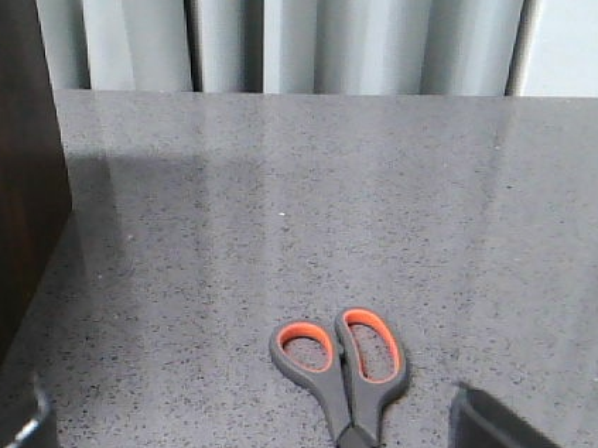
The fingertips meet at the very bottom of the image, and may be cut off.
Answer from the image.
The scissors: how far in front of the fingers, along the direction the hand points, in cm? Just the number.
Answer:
21.9
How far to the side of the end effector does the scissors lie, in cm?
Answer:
right by 5.6
